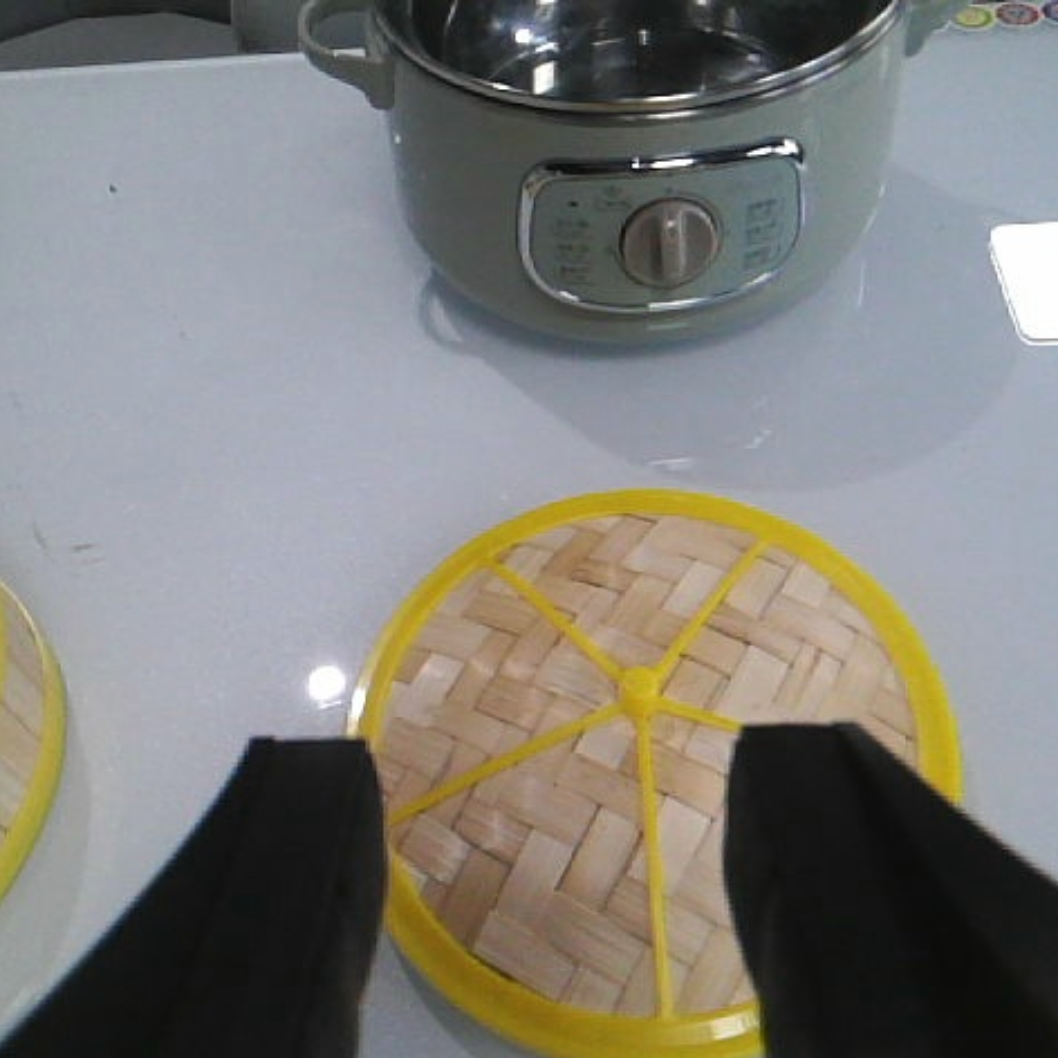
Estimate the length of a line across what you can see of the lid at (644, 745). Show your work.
True size ≈ 22.1 cm
Endpoints: (449, 998), (808, 534)
Apparent size = √((808 − 449)² + (998 − 534)²) = 587 px
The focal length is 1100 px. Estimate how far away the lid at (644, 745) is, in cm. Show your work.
Distance from the camera = focal length × true size / apparent size = 1100 × 22.1 / 587 = 41.4 cm
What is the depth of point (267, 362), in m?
0.56
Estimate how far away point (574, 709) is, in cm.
39.1
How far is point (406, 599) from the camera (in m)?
0.45
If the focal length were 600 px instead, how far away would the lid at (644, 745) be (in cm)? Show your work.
Distance from the camera = focal length × true size / apparent size = 600 × 22.1 / 587 = 22.6 cm
